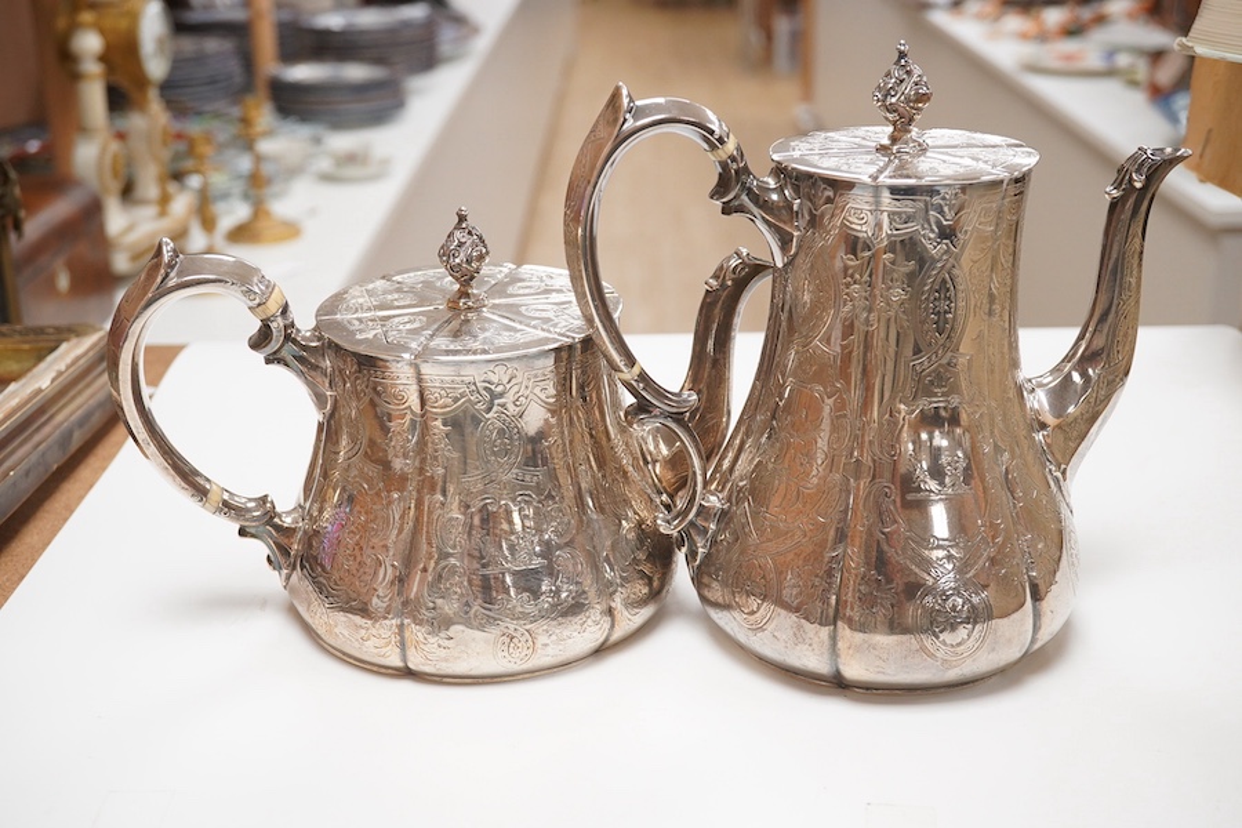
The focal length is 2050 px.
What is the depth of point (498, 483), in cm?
86.3
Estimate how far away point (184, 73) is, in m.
2.387
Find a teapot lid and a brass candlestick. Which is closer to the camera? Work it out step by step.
Teapot lid: pixel (457, 308), depth ~ 87.9 cm
Brass candlestick: pixel (258, 186), depth ~ 198.8 cm
Comparison: 87.9 < 198.8
Answer: teapot lid
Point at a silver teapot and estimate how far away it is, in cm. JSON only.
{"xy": [879, 391], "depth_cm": 84.5}
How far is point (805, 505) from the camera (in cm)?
85.9
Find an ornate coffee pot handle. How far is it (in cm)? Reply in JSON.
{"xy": [265, 341], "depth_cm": 87.1}
